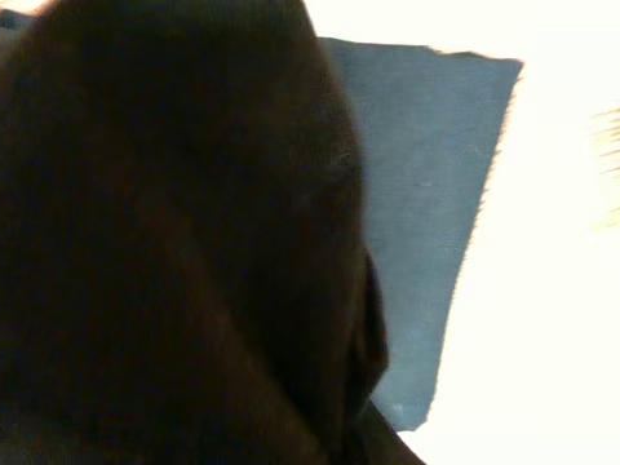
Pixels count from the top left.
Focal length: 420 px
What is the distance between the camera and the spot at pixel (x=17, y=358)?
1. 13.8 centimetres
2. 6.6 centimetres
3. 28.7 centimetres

1. 13.8 centimetres

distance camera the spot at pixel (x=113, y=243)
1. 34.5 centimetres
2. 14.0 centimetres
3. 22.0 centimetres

2. 14.0 centimetres

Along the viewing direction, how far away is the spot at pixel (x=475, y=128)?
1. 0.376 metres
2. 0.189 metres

2. 0.189 metres

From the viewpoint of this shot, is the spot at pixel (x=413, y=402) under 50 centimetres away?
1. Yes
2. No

1. Yes

